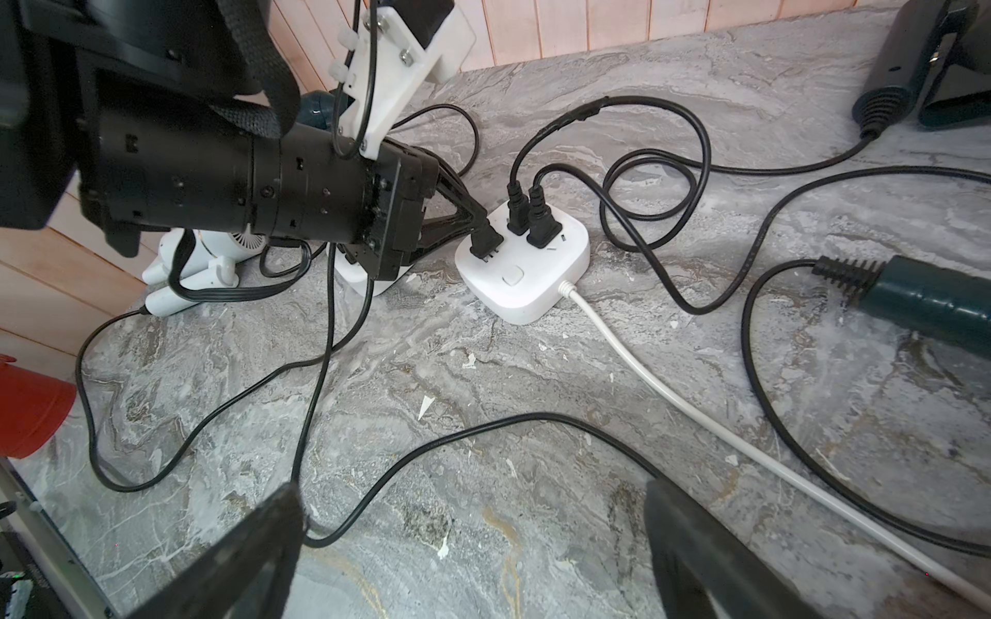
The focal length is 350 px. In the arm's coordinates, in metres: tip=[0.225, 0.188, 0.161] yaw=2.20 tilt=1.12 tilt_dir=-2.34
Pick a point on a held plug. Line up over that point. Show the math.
Held plug: pixel (484, 239)
Spot straight below the gripper: (561, 540)
Error right in the image ≈ -0.028 m
Error up in the image ≈ 0.195 m
Image right, in the arm's axes = (cos(yaw), sin(yaw)) = (cos(2.20), sin(2.20)) = (-0.589, 0.808)
Image up, in the arm's axes = (-sin(yaw), cos(yaw)) = (-0.808, -0.589)
Move = error right * image right + error up * image up = -0.028 * (-0.589, 0.808) + 0.195 * (-0.808, -0.589) = (-0.141, -0.137) m
Target = tip + move = (0.225, 0.188) + (-0.141, -0.137) = (0.084, 0.051) m
Length of the move = sqrt((-0.141)^2 + (-0.137)^2) = 0.197 m
Lined up before moving (within 0.02 m)? 0.197 >= 0.02, so no
